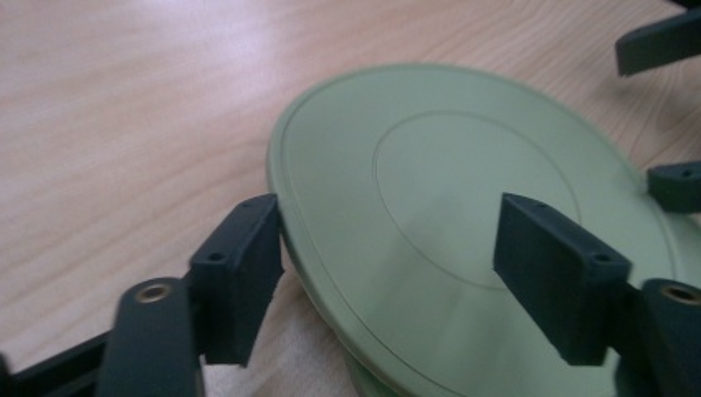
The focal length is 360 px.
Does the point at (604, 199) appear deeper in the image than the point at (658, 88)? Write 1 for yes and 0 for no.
0
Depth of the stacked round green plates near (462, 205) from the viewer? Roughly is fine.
13 centimetres
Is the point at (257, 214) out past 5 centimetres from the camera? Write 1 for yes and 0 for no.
1
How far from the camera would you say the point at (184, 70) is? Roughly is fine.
18 centimetres
